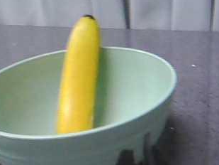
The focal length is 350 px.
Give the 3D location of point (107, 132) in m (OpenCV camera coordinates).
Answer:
(-0.002, 0.038, 0.267)

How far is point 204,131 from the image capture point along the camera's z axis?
1.364 feet

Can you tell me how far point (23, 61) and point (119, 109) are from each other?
0.127 metres

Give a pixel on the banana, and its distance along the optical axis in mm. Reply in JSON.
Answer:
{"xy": [78, 77], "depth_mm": 391}

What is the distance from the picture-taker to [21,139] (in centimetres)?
26.7

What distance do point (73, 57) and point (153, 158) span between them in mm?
307

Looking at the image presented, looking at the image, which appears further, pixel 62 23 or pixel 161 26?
pixel 62 23

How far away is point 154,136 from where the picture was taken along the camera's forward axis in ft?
1.023

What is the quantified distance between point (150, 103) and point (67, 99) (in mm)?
95

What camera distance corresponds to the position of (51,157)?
0.274 m

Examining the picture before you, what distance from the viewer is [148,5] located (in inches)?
31.53

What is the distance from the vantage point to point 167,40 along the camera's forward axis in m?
0.731

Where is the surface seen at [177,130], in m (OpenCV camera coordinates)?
(0.083, 0.059, 0.424)

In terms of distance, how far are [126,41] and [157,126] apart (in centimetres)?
46.1

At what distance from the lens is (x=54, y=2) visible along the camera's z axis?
0.876 m

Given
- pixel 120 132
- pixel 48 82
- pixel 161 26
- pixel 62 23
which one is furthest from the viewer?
pixel 62 23

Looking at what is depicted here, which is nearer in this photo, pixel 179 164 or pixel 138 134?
pixel 138 134

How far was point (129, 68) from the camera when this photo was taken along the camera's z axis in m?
0.422
